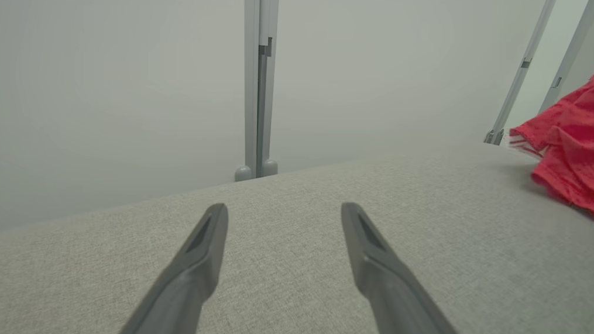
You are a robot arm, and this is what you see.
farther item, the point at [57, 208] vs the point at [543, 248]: The point at [57, 208].
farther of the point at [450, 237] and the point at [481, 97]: The point at [481, 97].
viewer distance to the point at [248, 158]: 67.1 cm.
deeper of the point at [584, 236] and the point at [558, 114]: The point at [558, 114].
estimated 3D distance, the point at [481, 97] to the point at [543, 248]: 96.9 cm.
